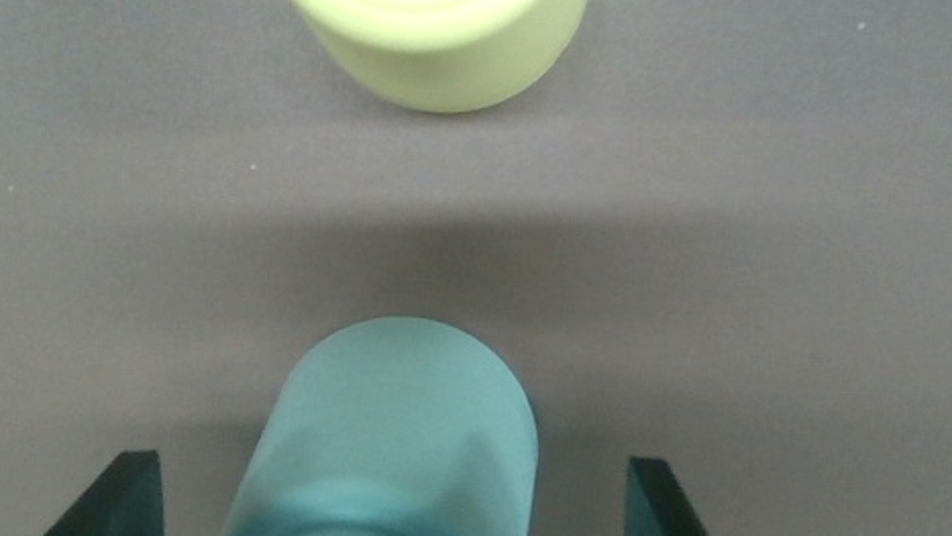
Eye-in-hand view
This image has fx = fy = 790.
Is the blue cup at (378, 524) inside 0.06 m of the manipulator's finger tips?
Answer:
yes
